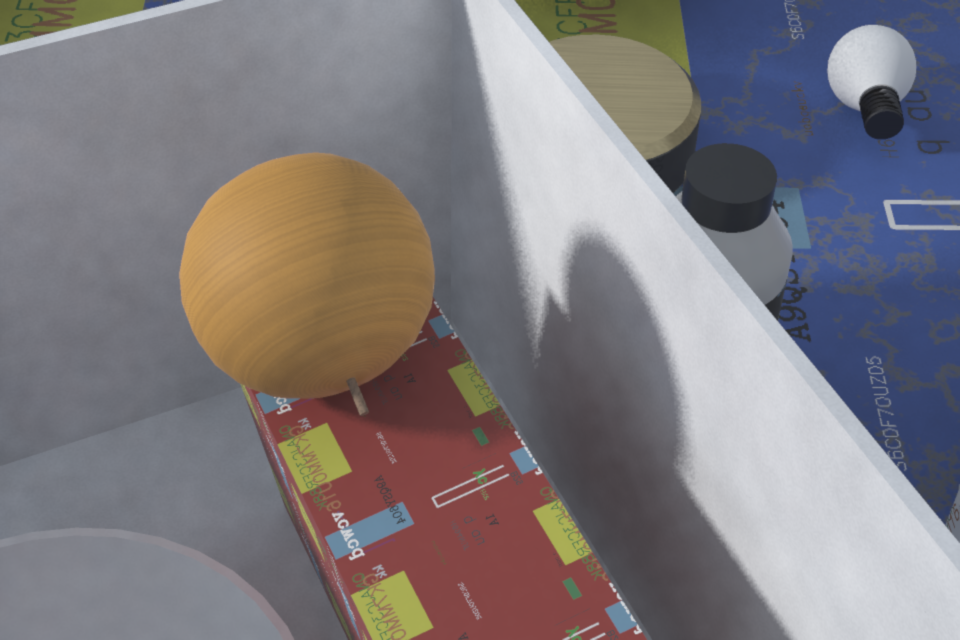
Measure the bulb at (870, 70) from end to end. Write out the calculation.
Actual size: about 4.1 cm
Opposite edges: (861, 114), (881, 26)
Size in pixels = sqrt((881 - 861)^2 + (114 - 26)^2) = 90 px
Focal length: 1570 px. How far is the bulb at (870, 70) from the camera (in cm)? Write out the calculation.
Depth = focal length * actual size / size in pixels = 1570 * 4.1 / 90 = 71.5 cm
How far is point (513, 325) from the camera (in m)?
0.538
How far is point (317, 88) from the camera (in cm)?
49.8
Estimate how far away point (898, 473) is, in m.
0.343
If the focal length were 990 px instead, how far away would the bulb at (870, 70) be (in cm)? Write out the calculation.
Depth = focal length * actual size / size in pixels = 990 * 4.1 / 90 = 45.1 cm
